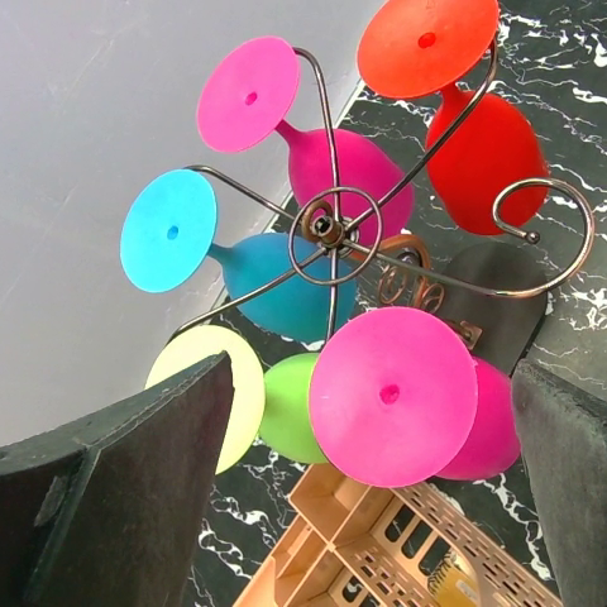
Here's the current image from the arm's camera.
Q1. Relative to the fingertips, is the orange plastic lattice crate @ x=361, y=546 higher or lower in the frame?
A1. Lower

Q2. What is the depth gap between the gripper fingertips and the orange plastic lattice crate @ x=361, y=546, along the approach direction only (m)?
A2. 0.052 m

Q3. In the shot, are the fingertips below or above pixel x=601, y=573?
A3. Above

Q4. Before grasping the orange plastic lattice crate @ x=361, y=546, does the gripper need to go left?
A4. Yes

